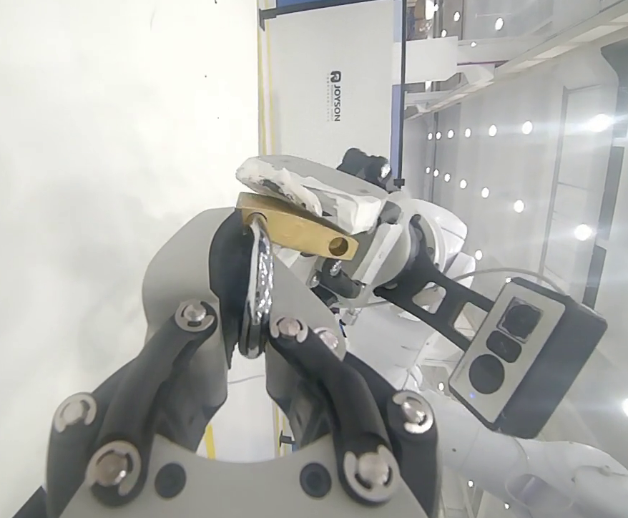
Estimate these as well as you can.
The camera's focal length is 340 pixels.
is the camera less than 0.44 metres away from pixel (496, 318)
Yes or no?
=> Yes.
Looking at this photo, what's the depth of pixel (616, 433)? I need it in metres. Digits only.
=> 3.827
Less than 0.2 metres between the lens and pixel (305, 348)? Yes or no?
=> Yes.
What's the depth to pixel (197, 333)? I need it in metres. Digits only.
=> 0.086
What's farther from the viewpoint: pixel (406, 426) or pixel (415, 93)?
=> pixel (415, 93)
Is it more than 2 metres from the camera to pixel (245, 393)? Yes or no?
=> Yes.
